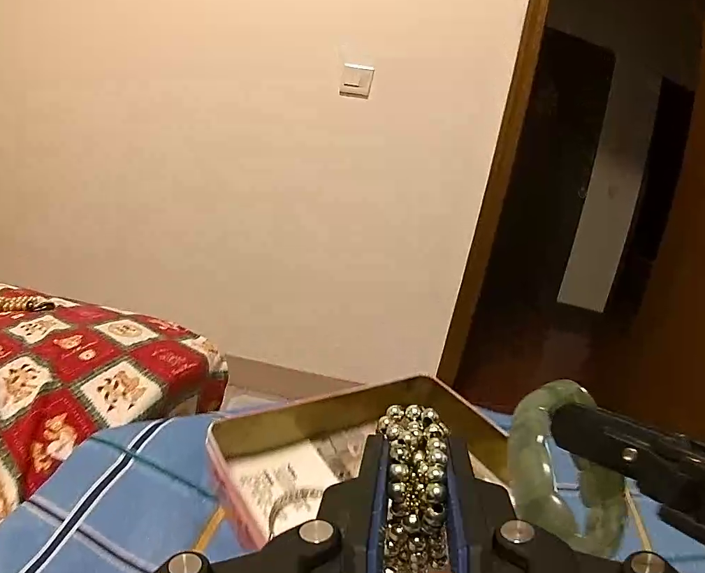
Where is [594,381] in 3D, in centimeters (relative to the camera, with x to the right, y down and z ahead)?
(131.2, 50.1, 203.6)

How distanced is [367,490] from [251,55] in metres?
1.350

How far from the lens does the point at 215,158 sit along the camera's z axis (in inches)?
49.44

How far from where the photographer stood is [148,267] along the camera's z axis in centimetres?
137.5

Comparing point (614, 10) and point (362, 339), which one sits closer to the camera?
point (362, 339)

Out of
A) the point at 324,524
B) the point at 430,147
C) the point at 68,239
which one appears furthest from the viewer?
the point at 68,239

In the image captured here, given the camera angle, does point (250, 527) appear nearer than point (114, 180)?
Yes

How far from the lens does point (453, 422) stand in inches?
13.51

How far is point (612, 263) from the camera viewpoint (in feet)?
9.192

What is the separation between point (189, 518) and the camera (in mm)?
229

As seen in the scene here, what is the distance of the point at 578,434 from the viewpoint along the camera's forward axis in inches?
5.16

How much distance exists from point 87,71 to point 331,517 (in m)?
1.677

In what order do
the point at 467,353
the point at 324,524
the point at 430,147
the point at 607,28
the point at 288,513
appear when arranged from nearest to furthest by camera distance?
the point at 324,524 < the point at 288,513 < the point at 430,147 < the point at 467,353 < the point at 607,28

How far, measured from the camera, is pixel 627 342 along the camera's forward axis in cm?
152.8

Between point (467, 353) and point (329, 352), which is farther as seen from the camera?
point (467, 353)

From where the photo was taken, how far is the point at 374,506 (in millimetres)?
86

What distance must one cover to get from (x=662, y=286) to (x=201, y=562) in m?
1.764

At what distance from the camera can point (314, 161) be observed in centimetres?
124.2

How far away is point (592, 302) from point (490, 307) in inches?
33.39

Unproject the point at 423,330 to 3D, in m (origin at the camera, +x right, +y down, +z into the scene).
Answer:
(0.227, 0.140, 1.370)

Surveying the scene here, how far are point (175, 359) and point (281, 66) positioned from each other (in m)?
1.022

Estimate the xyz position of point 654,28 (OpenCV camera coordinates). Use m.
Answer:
(2.138, -2.072, 2.212)

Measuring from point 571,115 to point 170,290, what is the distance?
2.666 metres
